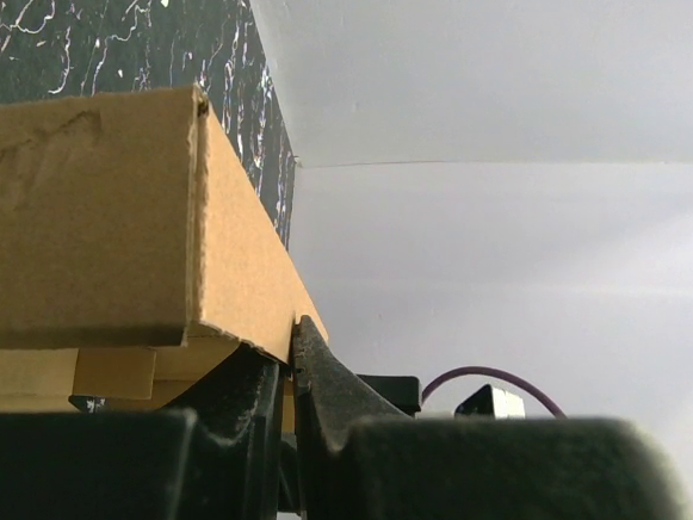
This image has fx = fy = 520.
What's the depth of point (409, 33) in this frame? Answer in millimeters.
682 mm
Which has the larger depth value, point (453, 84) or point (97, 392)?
point (453, 84)
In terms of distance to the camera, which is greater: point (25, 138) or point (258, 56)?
point (258, 56)
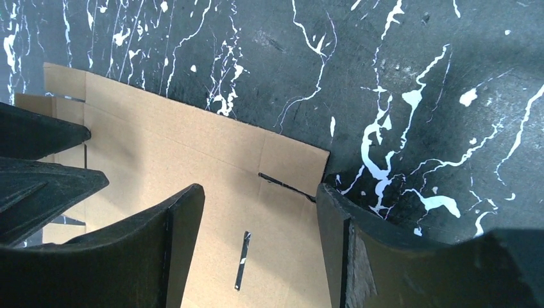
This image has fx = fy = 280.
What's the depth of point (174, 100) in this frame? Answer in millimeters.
199 mm
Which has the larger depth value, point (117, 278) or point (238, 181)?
point (238, 181)
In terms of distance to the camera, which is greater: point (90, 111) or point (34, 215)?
point (90, 111)
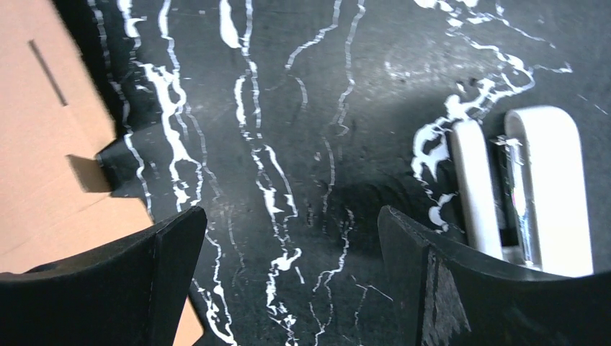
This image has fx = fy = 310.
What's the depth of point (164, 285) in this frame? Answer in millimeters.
106 mm
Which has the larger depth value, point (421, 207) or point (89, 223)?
point (89, 223)
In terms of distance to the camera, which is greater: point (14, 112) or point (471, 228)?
point (14, 112)
